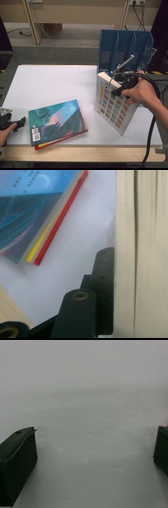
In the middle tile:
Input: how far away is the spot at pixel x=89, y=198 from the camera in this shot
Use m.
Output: ~0.331 m
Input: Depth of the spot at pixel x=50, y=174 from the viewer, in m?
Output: ~0.295 m
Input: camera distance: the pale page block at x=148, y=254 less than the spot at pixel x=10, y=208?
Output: yes
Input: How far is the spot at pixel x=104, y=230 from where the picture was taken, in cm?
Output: ~32.0 cm
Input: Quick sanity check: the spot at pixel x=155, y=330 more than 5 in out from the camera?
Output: no
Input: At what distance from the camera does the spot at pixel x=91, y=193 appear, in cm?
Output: ~33.1 cm
